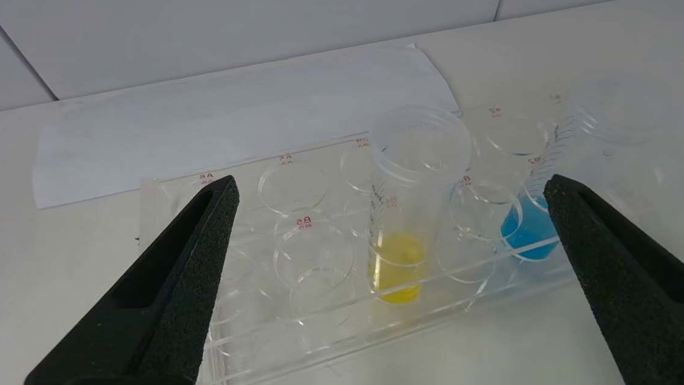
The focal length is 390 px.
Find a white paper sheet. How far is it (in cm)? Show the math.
Location: (168, 130)
Edges: (34, 163), (433, 65)
Size in pixels = sqrt((433 - 34)^2 + (163 - 65)^2) = 411 px
Real size ≈ 30.5 cm
Distance = focal length * real size / size in pixels = 390 * 30.5 / 411 = 28.9 cm
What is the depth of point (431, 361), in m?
0.199
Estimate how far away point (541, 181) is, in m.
0.165
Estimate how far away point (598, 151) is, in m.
0.140
